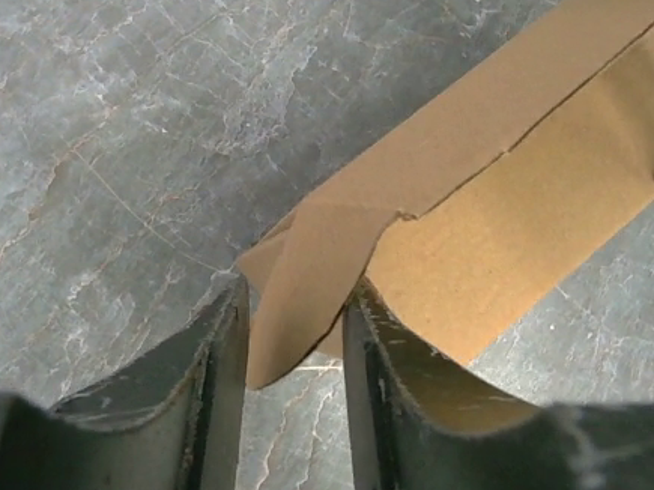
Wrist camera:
If I'm looking through this camera, how far away is the spot at pixel (572, 304)?
386 mm

Is the camera more than 800 mm away from the spot at pixel (223, 30)? (yes/no)
No

How far does the camera sit from the spot at pixel (122, 23)?
358 mm

